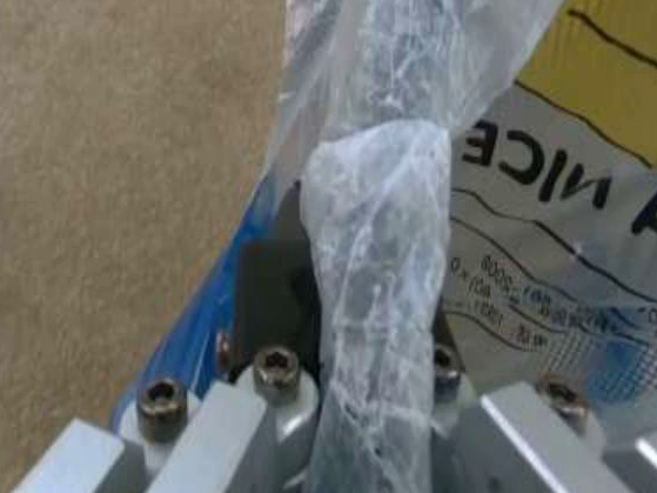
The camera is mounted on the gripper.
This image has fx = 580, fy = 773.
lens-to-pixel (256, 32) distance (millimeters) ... 436
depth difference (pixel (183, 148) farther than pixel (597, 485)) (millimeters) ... 317
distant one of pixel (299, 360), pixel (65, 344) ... pixel (65, 344)
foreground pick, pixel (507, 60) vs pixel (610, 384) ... pixel (507, 60)
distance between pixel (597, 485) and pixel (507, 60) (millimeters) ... 55
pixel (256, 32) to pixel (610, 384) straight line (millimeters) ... 304
